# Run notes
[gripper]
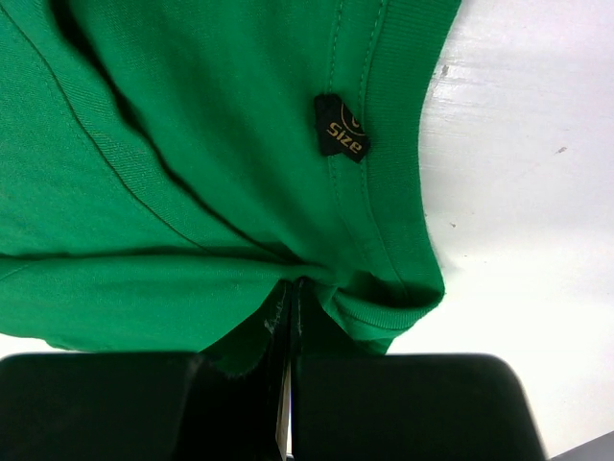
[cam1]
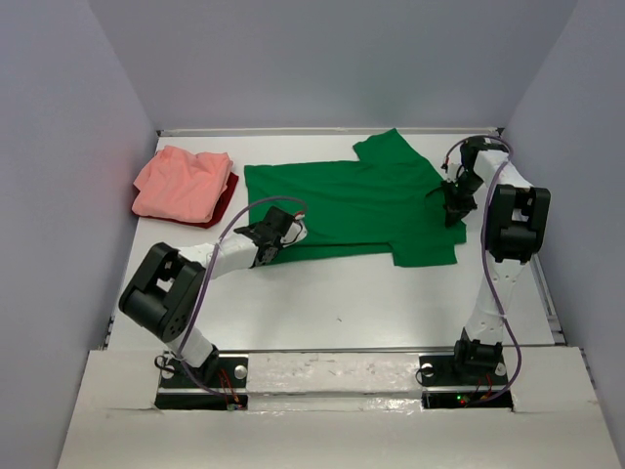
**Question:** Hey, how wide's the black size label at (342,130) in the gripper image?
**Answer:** approx. 1.2 centimetres

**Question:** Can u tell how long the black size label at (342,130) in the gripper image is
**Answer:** approx. 1.8 centimetres

